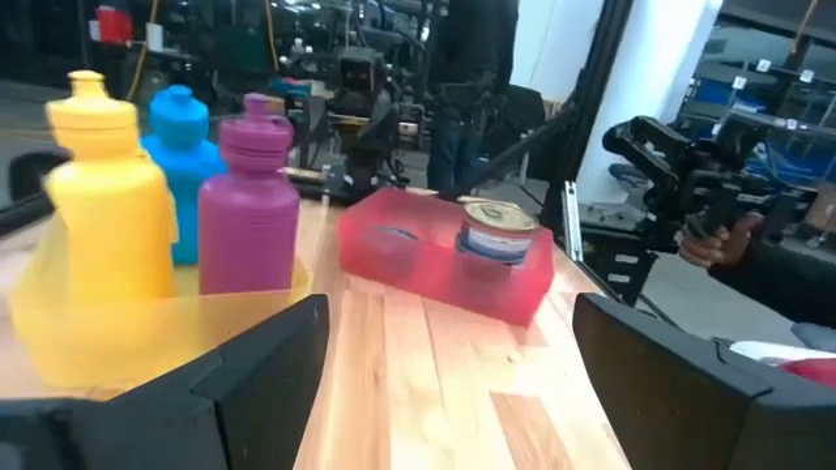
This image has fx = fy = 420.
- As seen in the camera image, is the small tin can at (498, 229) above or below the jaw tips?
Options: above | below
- above
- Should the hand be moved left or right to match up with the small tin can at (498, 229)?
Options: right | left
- right
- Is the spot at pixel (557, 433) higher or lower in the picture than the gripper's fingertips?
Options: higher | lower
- lower
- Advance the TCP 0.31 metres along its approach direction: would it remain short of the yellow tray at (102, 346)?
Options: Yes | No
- No
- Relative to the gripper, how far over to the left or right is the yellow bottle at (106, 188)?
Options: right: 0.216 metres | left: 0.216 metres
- left: 0.216 metres
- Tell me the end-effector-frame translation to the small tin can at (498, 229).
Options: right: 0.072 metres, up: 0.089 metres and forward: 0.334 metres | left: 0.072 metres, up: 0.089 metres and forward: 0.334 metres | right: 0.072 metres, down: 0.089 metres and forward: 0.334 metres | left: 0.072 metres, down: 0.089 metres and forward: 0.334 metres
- right: 0.072 metres, down: 0.089 metres and forward: 0.334 metres
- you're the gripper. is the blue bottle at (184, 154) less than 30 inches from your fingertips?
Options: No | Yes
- Yes
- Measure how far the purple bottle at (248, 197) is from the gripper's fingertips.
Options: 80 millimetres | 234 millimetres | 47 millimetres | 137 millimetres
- 234 millimetres
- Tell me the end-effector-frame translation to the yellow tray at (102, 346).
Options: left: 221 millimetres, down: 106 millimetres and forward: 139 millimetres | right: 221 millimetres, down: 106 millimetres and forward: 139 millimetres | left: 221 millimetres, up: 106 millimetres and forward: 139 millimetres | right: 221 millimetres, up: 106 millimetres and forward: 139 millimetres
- left: 221 millimetres, down: 106 millimetres and forward: 139 millimetres
